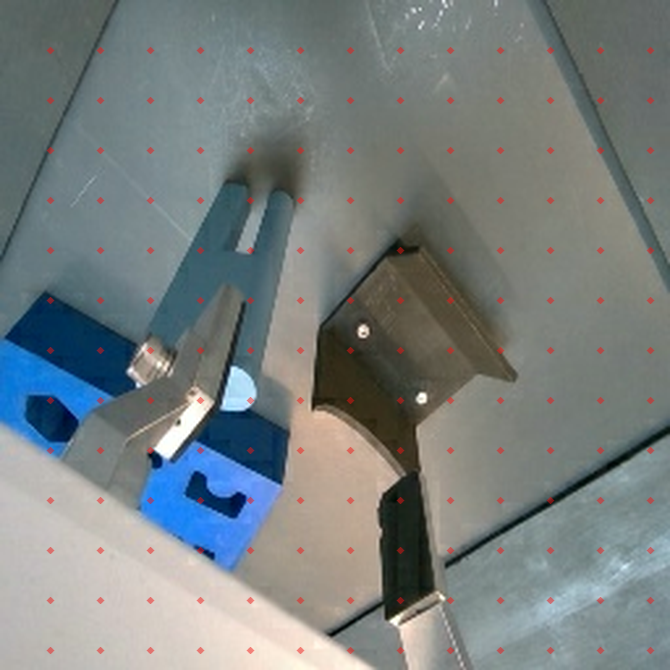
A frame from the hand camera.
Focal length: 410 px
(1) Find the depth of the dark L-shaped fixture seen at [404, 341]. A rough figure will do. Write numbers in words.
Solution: thirty-four centimetres
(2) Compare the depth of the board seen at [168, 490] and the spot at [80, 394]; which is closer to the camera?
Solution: the spot at [80, 394]
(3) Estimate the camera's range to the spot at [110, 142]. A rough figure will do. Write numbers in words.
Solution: twenty-eight centimetres
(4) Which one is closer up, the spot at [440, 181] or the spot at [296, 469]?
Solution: the spot at [440, 181]
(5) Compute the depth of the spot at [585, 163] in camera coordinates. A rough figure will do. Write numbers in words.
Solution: twenty-eight centimetres
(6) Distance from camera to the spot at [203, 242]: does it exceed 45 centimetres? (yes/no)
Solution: no
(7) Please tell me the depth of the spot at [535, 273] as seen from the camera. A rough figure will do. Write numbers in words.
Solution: thirty-two centimetres
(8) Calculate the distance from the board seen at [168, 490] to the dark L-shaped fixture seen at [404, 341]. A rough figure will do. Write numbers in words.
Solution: twenty-three centimetres
